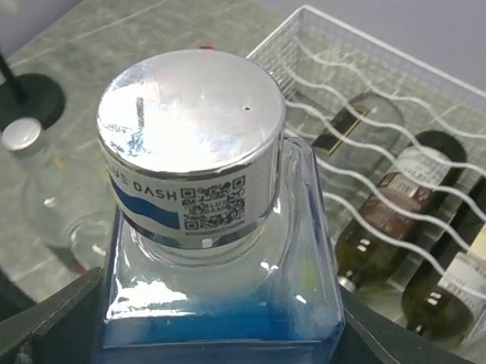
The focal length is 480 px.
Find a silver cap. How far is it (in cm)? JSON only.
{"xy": [191, 120], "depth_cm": 8.1}
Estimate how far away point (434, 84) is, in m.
0.547
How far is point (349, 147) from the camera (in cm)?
56.3
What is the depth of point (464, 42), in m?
0.628
